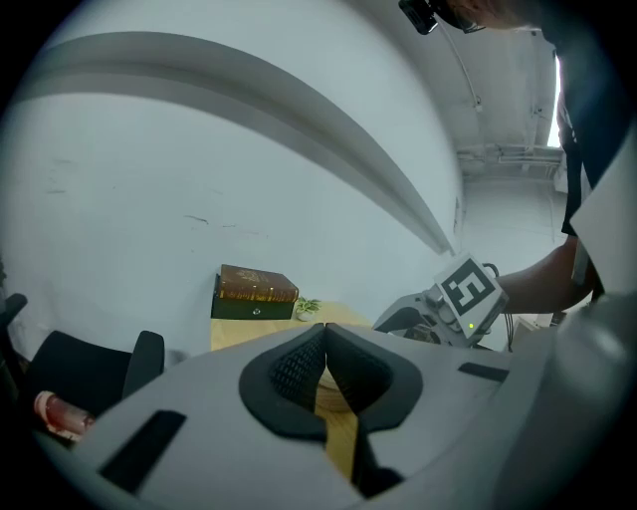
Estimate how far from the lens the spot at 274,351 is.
2.8 inches
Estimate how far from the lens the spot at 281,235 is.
21.6 inches
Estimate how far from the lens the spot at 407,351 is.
2.5 inches
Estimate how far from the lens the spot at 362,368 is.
2.7 inches
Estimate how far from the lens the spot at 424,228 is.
54.1 inches
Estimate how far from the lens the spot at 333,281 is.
29.4 inches
